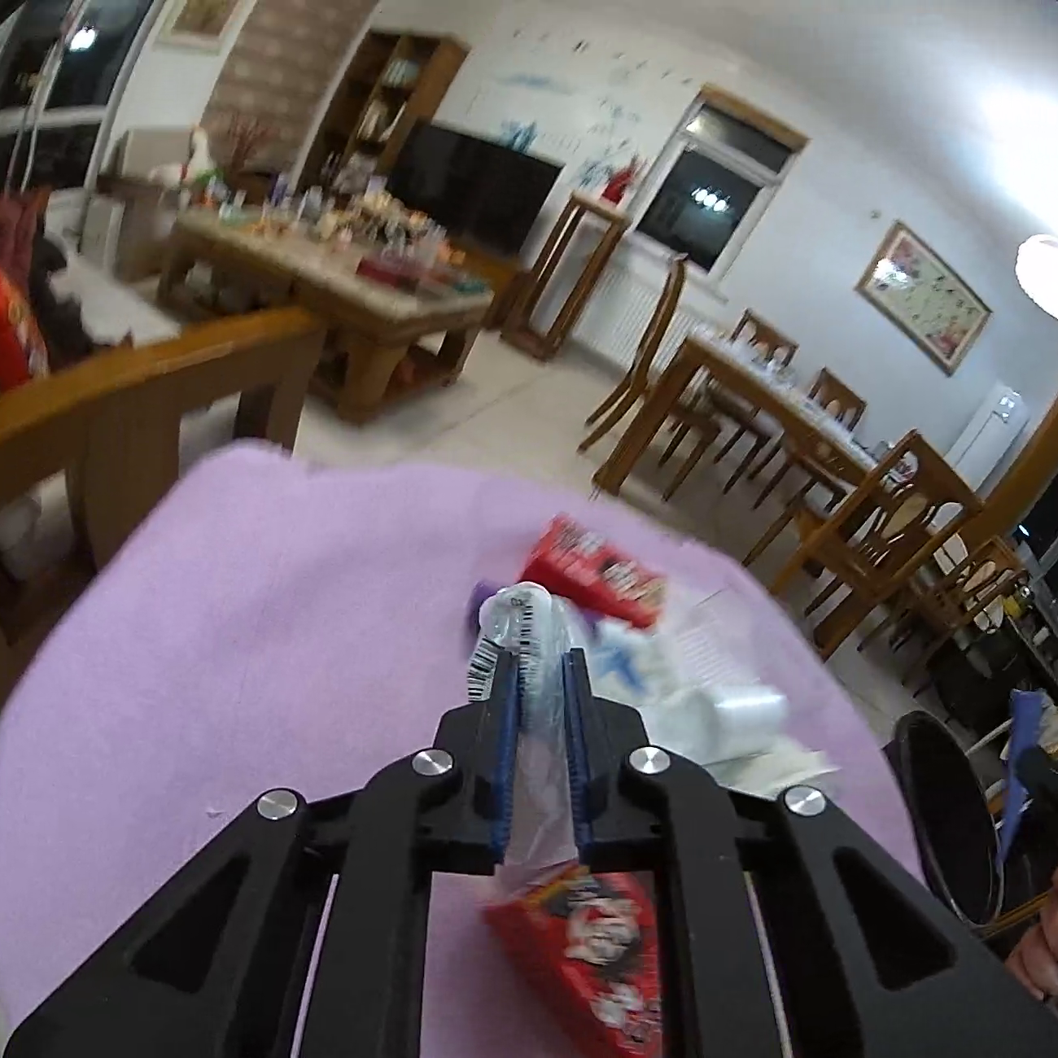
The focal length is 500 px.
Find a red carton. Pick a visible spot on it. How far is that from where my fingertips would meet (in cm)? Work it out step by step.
Where the fingertips would meet: at (539, 679), depth ~ 13.1 cm
Red carton: at (577, 563), depth ~ 31.2 cm
Forward = object depth - fingertip depth = 31.2 - 13.1 = 18.1 cm
Right of the fingertips ~ 2.4 cm
Down from the fingertips ~ -2.5 cm
Distance = sqrt(forward**2 + right**2 + down**2) = sqrt(18.1**2 + 2.4**2 + (-2.5)**2) = 18.4 cm
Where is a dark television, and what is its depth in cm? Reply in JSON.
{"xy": [487, 192], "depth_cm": 284.1}
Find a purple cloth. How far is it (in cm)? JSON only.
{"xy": [278, 626], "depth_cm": 22.6}
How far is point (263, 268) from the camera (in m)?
1.471
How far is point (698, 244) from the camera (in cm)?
307.1
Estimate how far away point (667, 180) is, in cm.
287.9
